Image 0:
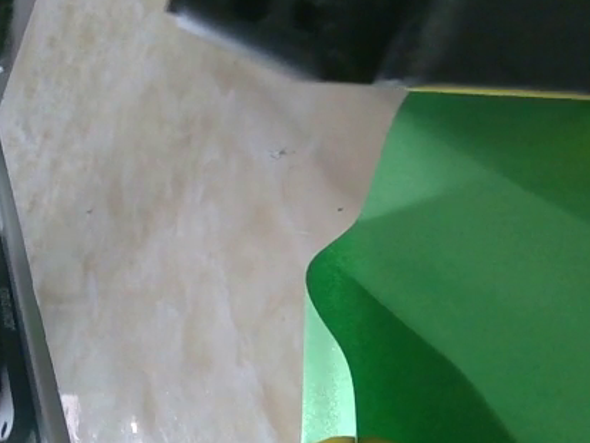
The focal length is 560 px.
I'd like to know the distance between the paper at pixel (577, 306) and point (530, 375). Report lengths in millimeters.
16
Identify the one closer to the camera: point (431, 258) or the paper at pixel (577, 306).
paper at pixel (577, 306)
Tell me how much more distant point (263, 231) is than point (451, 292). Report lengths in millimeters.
64
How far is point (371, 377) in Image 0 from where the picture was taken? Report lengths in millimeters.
119
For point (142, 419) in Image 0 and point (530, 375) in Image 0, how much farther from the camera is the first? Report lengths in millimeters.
117
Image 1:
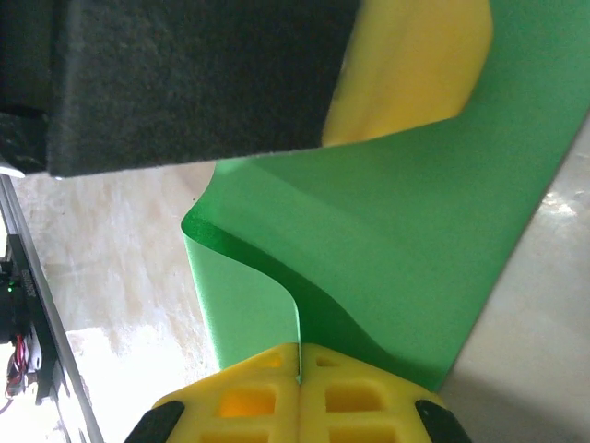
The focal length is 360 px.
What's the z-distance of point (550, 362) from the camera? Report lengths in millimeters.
66
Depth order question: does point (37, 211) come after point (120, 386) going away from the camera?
Yes
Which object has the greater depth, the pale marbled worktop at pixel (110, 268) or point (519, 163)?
pale marbled worktop at pixel (110, 268)
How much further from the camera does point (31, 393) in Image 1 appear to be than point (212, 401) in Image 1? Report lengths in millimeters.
271
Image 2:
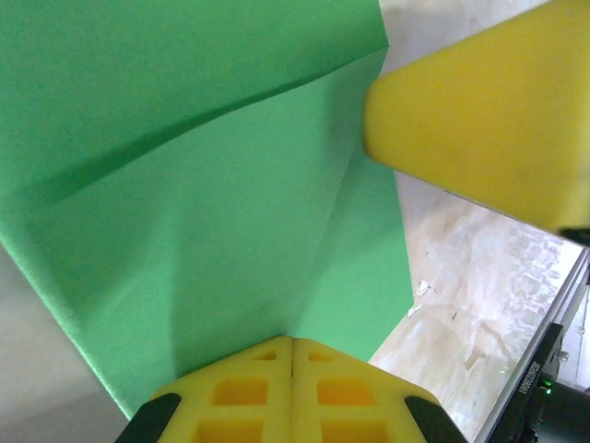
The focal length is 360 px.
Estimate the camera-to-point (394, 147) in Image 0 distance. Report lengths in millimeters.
141
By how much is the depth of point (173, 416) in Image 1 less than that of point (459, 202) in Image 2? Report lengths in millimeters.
100
